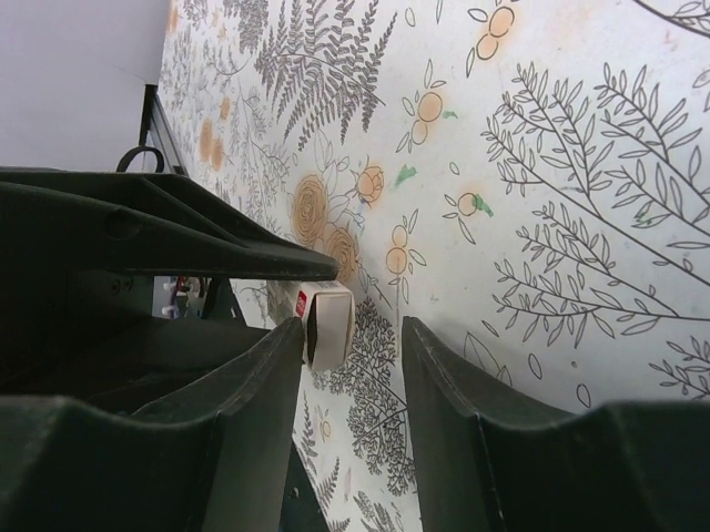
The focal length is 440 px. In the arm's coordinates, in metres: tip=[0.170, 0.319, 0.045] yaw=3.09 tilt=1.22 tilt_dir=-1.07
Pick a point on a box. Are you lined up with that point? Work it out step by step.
Box: pixel (324, 305)
Spot straight below the gripper: (422, 323)
Gap right in the picture ≈ -0.007 m
Gap up in the picture ≈ 0.007 m
Picture right, in the arm's axes = (cos(yaw), sin(yaw)) = (cos(3.09), sin(3.09)) = (-0.999, 0.052)
Picture up, in the arm's axes = (-sin(yaw), cos(yaw)) = (-0.052, -0.999)
Move = gap right · picture right + gap up · picture up = -0.007 · (-0.999, 0.052) + 0.007 · (-0.052, -0.999) = (0.007, -0.007) m
Goal = tip + move = (0.170, 0.319) + (0.007, -0.007) = (0.177, 0.312) m
Distance to move = √(0.007² + (-0.007)²) = 0.010 m
Lined up (within 0.02 m)? 0.010 < 0.02, so yes
